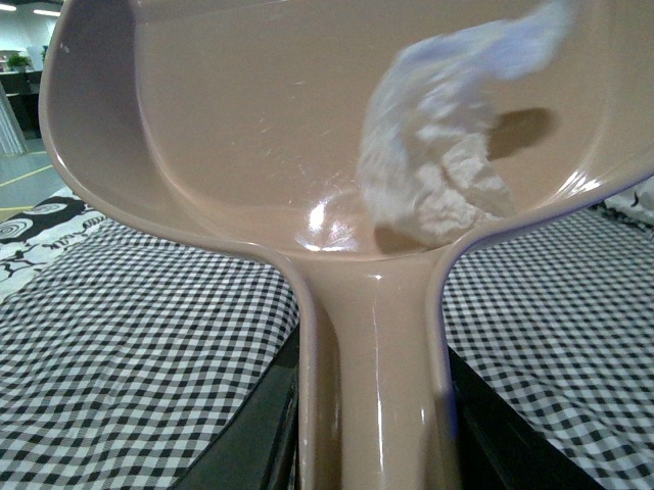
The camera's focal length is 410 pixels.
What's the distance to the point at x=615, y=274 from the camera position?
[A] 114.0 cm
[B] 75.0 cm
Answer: B
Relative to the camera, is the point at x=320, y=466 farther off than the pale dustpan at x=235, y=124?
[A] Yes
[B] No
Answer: B
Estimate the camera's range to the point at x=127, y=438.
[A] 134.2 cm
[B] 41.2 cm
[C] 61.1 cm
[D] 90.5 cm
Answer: B
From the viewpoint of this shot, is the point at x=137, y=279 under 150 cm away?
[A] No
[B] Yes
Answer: B
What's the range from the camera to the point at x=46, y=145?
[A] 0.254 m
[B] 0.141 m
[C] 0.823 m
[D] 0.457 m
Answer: B
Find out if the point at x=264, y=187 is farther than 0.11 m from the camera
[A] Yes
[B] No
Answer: A
